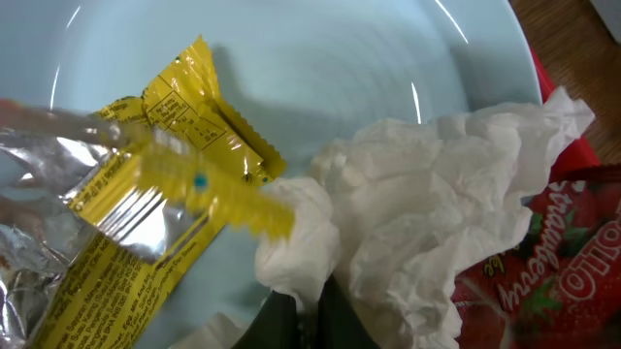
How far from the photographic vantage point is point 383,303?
83mm

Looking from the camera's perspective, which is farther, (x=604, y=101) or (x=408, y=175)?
(x=604, y=101)

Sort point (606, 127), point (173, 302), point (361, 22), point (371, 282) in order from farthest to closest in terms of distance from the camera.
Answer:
point (606, 127) → point (361, 22) → point (173, 302) → point (371, 282)

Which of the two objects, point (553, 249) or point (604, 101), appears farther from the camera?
point (604, 101)

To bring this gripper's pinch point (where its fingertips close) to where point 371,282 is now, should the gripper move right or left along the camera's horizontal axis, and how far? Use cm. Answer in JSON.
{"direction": "right", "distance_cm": 1.7}

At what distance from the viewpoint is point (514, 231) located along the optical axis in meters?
0.088

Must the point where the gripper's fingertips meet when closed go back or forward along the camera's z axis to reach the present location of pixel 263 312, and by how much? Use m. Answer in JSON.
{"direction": "back", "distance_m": 0.027}

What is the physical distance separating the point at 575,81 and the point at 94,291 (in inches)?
8.69

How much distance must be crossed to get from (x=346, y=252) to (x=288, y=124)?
0.053m

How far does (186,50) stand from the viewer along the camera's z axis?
9.7 centimetres

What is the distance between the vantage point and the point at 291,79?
0.120 meters

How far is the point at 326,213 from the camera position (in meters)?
0.088

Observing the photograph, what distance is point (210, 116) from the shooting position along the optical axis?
9.8 cm

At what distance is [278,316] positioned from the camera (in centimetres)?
6.6

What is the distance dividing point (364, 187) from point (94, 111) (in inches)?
3.65

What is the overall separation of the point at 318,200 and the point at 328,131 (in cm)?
4.1

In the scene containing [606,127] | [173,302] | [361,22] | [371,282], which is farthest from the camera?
[606,127]

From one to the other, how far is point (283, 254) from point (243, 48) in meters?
0.079

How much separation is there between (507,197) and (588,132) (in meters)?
0.104

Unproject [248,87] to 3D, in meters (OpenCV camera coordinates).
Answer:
(-0.023, -0.033, 0.117)

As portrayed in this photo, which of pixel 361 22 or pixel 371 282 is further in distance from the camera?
pixel 361 22

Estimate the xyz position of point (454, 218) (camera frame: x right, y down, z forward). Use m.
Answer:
(0.040, 0.012, 0.088)

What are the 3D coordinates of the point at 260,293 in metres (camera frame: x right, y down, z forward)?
(-0.018, 0.042, 0.113)

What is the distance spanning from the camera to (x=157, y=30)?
11.0 centimetres

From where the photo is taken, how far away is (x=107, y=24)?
0.348ft

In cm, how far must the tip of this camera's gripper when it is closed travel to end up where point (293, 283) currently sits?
1.8

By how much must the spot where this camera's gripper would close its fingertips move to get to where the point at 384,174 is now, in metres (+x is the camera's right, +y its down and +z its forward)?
(0.024, -0.034, 0.002)
